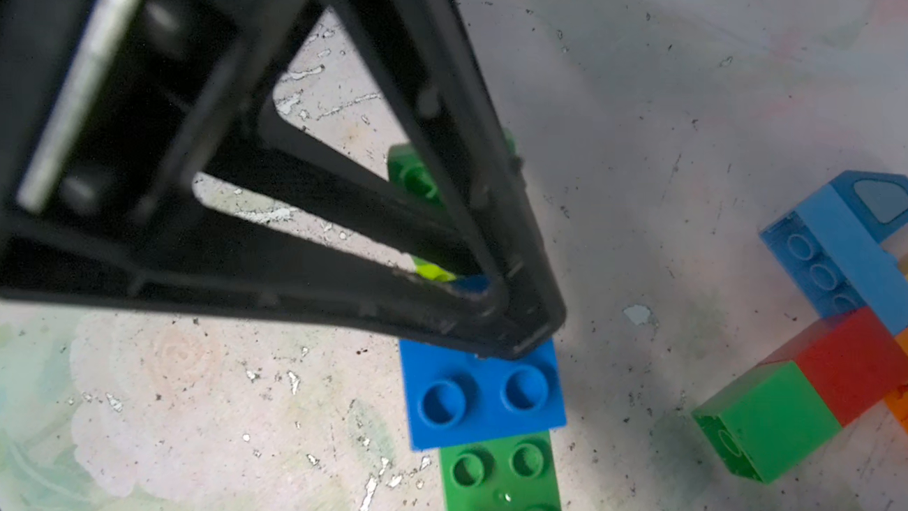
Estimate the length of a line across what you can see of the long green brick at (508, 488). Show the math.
Actual span ≈ 2.6 cm
Edges: (444, 498), (557, 482)
Apparent span = sqrt((557 - 444)^2 + (498 - 482)^2) = 114 px
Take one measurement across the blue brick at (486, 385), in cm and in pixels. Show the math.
Actual span ≈ 3.1 cm
Edges: (405, 395), (558, 377)
Apparent span = sqrt((558 - 405)^2 + (395 - 377)^2) = 154 px
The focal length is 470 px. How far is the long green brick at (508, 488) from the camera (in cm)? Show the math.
Distance = focal length * actual span / apparent span = 470 * 2.6 / 114 = 10.7 cm
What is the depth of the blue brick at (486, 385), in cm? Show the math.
Distance = focal length * actual span / apparent span = 470 * 3.1 / 154 = 9.5 cm
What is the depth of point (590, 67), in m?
0.26
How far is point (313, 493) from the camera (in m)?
0.23
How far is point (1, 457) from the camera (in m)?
0.24
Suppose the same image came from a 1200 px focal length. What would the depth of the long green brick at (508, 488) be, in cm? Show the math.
Distance = focal length * actual span / apparent span = 1200 * 2.6 / 114 = 27.4 cm
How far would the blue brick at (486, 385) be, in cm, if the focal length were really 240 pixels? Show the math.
Distance = focal length * actual span / apparent span = 240 * 3.1 / 154 = 4.8 cm
